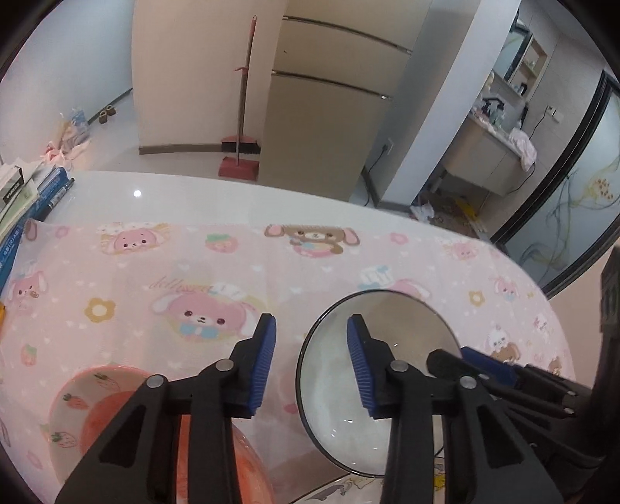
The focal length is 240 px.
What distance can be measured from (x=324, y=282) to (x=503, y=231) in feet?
7.14

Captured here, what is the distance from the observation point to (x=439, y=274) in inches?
10.09

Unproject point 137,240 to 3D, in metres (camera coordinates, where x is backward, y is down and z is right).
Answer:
(-0.189, -0.018, -0.168)

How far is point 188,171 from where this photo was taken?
1291 mm

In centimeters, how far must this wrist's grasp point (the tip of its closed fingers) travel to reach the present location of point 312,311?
6.4

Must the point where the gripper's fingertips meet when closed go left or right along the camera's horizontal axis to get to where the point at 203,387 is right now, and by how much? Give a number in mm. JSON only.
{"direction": "left", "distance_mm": 34}

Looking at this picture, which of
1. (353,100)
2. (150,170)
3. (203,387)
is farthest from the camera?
(150,170)

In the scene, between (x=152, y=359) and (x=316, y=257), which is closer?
(x=152, y=359)

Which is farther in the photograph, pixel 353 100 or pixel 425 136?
pixel 425 136

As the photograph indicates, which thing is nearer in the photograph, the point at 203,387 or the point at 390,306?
the point at 203,387

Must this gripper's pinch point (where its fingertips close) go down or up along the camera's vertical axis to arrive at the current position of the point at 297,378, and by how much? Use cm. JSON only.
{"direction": "down", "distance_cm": 2.3}

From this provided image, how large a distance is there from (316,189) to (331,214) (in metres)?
1.02

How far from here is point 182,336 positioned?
0.508 ft

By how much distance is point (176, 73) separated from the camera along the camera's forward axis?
2.963 ft

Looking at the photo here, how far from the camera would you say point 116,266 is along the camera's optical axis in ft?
0.55

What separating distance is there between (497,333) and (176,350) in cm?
35.4

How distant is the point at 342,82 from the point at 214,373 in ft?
3.35

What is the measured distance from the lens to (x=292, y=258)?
0.722ft

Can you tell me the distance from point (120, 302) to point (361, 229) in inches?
10.07

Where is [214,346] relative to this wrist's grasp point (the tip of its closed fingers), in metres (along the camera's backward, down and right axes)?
(-0.028, 0.030, -0.069)

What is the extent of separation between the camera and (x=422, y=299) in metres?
0.23

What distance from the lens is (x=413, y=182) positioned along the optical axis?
131.5cm

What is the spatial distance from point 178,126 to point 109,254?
4.891ft

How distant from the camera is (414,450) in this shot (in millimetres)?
41

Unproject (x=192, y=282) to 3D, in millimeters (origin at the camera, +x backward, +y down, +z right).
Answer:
(-182, 20, -98)

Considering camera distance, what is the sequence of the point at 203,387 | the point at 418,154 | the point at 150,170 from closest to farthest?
the point at 203,387
the point at 418,154
the point at 150,170

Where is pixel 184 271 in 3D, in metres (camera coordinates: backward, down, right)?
(-0.185, 0.011, -0.107)
